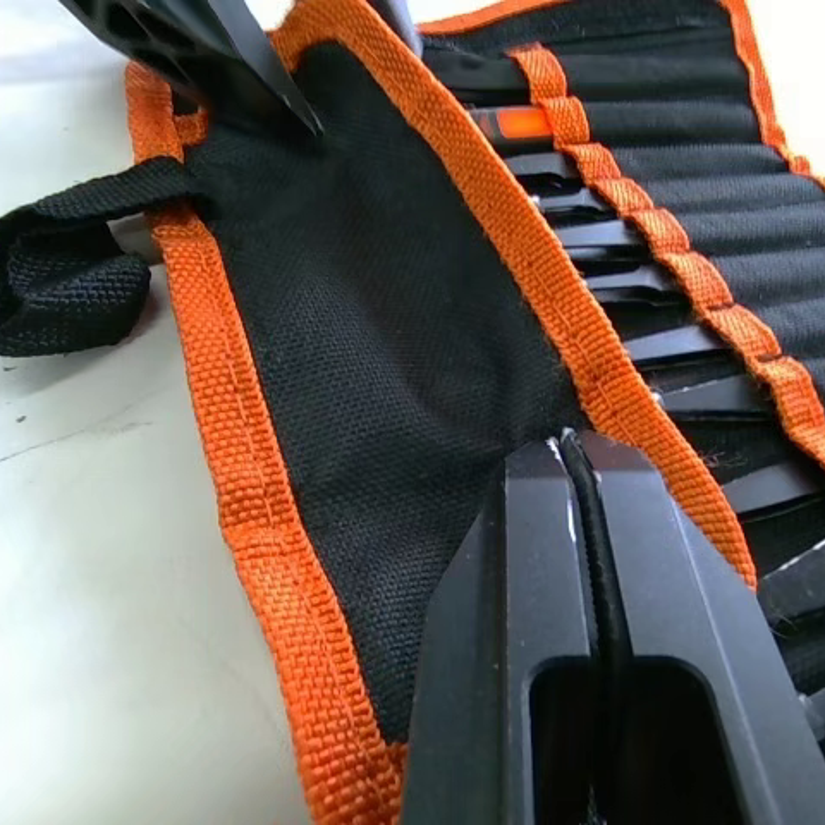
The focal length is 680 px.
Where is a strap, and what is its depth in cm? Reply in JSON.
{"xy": [50, 275], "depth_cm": 11.1}
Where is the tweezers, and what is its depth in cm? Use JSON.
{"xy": [703, 336], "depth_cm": 13.2}
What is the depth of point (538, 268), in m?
0.121
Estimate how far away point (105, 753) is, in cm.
8.1
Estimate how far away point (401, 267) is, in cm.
12.9
